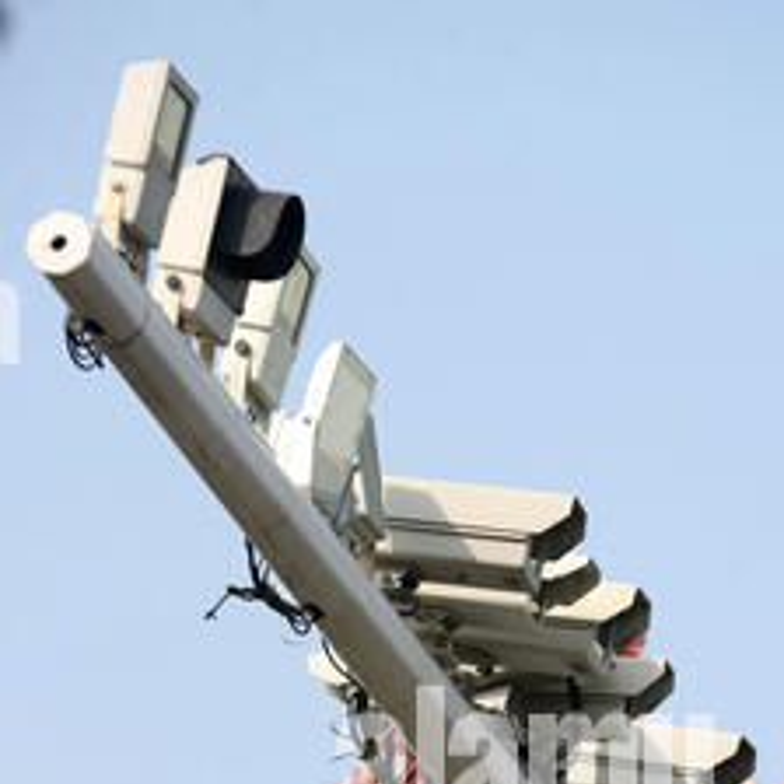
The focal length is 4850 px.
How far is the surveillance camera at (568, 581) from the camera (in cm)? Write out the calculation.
Opposite edges: (535, 597), (600, 568)
True size ≈ 18.1 cm
Apparent size = √((600 − 535)² + (597 − 568)²) = 71 px
Depth = focal length × true size ÷ apparent size = 4850 × 18.1 ÷ 71 = 1236.4 cm
